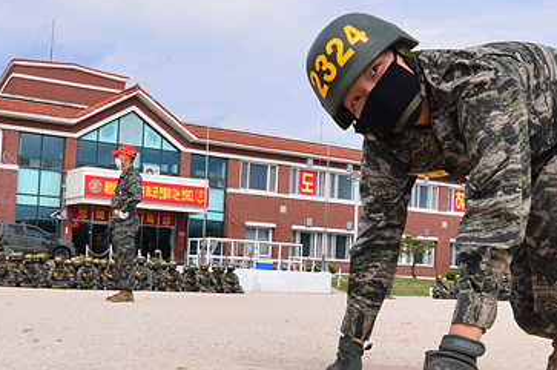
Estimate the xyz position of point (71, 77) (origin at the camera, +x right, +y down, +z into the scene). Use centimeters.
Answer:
(-980, -518, 4505)

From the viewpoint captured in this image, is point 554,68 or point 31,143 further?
point 31,143

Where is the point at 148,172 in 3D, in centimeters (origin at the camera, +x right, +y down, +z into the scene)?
(-534, -54, 3900)

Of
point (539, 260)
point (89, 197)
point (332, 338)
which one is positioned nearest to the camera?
point (539, 260)

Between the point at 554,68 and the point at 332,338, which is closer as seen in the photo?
the point at 554,68

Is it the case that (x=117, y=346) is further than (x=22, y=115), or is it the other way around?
(x=22, y=115)

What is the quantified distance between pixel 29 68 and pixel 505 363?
4157 centimetres

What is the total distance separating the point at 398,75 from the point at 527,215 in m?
0.80

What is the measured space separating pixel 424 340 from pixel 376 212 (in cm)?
367

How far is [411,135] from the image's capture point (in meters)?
3.95

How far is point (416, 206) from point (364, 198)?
44160mm

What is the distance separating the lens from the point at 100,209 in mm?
38148

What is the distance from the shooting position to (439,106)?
12.2 ft

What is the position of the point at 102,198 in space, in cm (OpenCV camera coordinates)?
(-667, 49, 3622)

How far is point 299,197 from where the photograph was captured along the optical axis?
146 feet

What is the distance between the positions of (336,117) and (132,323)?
15.8 ft

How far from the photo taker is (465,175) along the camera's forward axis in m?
4.06

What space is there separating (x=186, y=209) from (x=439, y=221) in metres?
15.8

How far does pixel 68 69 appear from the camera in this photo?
44.9 meters

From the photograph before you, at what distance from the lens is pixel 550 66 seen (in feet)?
12.6

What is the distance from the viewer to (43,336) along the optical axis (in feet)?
21.0

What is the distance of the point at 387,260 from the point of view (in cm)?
431

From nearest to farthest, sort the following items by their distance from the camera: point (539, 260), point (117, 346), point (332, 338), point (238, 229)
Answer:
point (539, 260) → point (117, 346) → point (332, 338) → point (238, 229)
